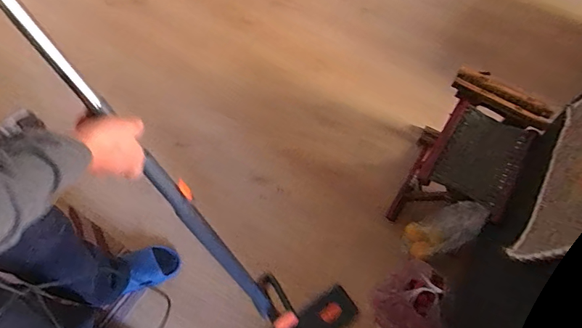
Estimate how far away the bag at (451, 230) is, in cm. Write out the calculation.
Edges: (406, 250), (488, 210)
True size ≈ 26.9 cm
Size in the image = √((488 − 406)² + (250 − 210)²) = 91 px
Focal length ≈ 410 px
Depth = focal length × true size / size in the image = 410 × 26.9 / 91 = 121.2 cm
